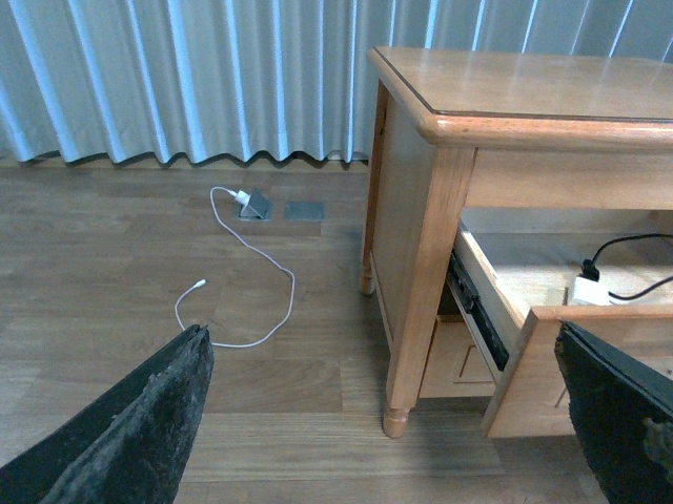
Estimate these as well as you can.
Tell me the distance from the viewpoint to point 399,353. A rough figure will do. Answer: Approximately 2 feet.
Camera distance of point 209,185? A rough figure will do. Answer: About 5 feet.
How much is the distance from point 46,74 to point 526,172? A rough figure will do. Answer: Looks like 5 feet.
Give the depth of point 149,278 relative to the camera. A rough figure will do. Answer: I'd estimate 3 feet.
Distance from camera to point 46,74: does it exceed 9 feet? Answer: nope
